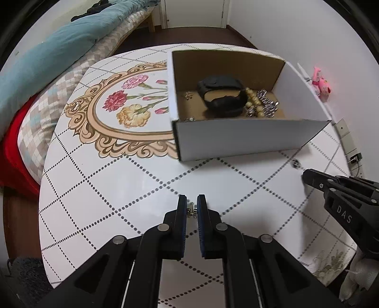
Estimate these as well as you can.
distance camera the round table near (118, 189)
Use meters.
0.148
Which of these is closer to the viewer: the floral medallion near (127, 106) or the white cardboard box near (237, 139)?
white cardboard box
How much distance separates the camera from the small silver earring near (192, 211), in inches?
5.5
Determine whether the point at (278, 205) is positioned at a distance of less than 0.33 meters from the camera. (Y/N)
Y.
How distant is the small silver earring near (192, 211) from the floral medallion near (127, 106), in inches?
6.8
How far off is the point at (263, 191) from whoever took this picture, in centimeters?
14.8
